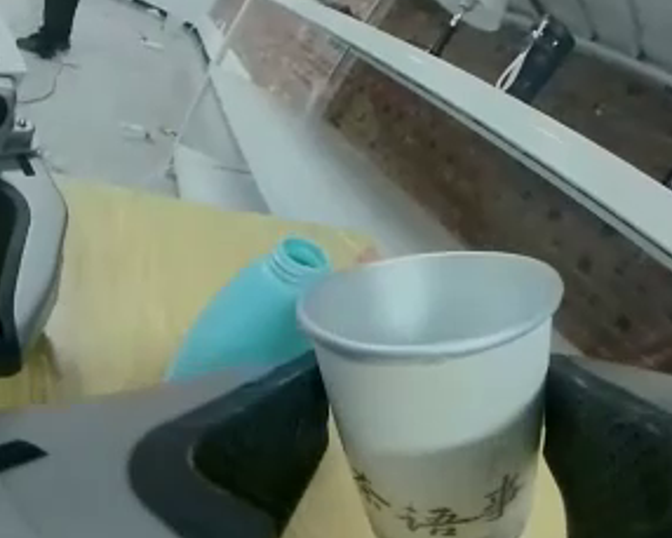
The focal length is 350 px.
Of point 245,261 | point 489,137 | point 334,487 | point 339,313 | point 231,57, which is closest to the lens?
point 339,313

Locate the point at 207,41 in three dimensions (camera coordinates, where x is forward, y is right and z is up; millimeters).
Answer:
(3960, -1772, 2724)

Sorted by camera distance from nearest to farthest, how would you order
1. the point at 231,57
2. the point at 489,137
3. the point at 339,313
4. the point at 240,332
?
1. the point at 339,313
2. the point at 240,332
3. the point at 489,137
4. the point at 231,57

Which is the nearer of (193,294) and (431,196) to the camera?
(193,294)

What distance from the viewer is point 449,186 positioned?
1.209 meters

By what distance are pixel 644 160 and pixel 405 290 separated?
40.47 inches

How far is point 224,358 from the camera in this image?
0.166 m

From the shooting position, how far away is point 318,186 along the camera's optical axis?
38.78 inches

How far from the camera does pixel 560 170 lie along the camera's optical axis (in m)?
0.336

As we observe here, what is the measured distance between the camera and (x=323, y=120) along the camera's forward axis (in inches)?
66.38

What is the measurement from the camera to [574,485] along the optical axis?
0.076m

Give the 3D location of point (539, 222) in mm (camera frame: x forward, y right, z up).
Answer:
(942, 601, 122)

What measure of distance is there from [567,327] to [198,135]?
7.737ft

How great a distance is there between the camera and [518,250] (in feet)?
3.284

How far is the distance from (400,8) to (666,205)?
69.66 inches

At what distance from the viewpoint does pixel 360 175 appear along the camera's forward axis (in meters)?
1.261

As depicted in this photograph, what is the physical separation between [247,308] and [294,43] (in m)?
2.627

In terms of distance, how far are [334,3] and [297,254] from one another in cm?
121.7

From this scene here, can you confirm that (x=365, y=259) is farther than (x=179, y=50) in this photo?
No

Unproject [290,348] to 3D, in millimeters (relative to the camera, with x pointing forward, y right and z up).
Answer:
(166, -21, -35)

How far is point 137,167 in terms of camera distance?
1.664 meters

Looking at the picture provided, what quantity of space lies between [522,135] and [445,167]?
895mm

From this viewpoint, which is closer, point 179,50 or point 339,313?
point 339,313
